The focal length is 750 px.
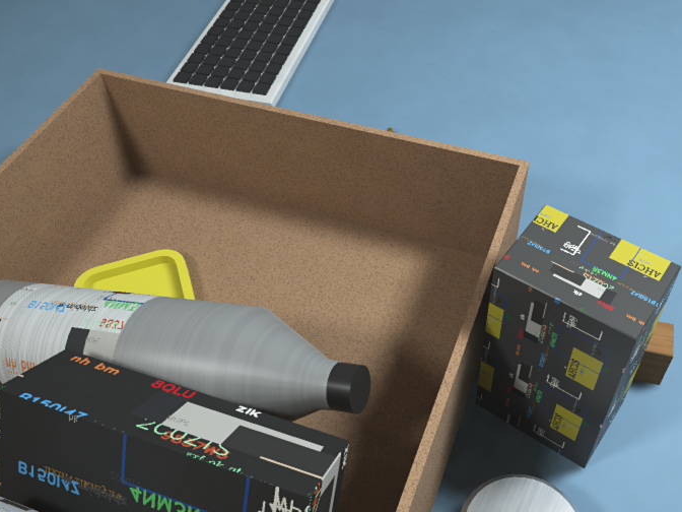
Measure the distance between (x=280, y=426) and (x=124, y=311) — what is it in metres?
0.146

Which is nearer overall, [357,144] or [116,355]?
[116,355]

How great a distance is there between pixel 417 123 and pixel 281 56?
0.187 m

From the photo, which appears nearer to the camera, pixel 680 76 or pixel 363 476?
pixel 363 476

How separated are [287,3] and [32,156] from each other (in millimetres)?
433

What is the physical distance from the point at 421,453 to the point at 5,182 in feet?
1.337

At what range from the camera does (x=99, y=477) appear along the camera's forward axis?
1.398 feet

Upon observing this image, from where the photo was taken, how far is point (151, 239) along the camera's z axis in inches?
28.33

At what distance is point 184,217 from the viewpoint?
2.413 feet

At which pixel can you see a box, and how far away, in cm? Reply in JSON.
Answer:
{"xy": [568, 330], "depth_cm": 45.2}

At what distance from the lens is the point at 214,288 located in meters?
0.676

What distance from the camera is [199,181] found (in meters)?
0.760

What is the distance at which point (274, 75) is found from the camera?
0.854m

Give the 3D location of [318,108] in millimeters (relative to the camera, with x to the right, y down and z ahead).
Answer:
(-25, -164, 839)

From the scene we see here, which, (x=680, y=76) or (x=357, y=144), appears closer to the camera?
(x=357, y=144)

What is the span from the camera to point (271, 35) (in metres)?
0.908

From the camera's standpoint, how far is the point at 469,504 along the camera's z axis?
498 millimetres

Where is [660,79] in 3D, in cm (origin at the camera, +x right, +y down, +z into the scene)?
(36.2, -20.0, 83.6)

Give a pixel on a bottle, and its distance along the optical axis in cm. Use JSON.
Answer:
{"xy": [151, 345], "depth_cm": 48.4}
